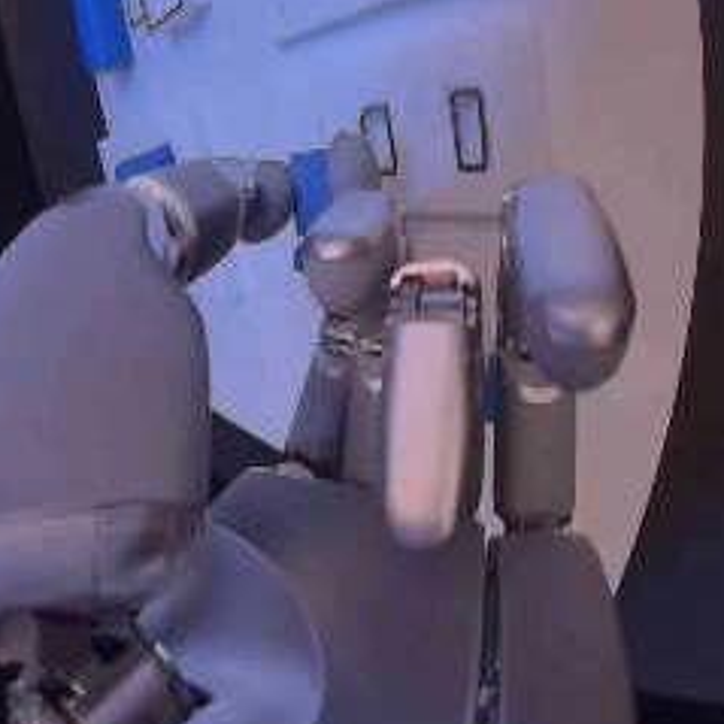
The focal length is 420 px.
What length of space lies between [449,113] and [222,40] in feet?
0.41

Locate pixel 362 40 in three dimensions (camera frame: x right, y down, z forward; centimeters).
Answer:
(0.4, -9.7, 13.9)

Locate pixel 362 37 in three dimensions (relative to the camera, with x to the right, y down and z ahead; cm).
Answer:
(0.4, -9.8, 13.8)

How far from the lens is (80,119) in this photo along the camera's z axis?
30.6cm

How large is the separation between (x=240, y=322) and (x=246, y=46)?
0.15 meters

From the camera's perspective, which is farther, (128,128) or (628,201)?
(128,128)

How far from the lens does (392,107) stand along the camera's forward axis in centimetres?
14.4

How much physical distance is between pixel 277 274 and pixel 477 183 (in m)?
0.13

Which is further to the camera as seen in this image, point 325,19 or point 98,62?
point 98,62

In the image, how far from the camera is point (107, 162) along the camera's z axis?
272mm

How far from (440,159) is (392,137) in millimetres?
20

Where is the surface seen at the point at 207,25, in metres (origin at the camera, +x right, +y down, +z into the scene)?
(-0.077, -0.139, 0.172)

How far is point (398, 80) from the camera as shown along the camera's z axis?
0.452ft

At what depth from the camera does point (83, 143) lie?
1.052ft

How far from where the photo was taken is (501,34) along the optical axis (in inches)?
4.48

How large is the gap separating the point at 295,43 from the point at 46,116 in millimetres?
417

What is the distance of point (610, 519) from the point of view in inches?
7.20

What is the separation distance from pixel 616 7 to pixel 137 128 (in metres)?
0.29

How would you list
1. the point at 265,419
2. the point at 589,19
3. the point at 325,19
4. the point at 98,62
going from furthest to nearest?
the point at 265,419, the point at 98,62, the point at 325,19, the point at 589,19

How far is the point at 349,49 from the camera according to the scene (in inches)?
5.63

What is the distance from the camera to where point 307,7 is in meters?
0.14

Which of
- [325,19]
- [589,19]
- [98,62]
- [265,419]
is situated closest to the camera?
[589,19]

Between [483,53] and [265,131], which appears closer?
[483,53]
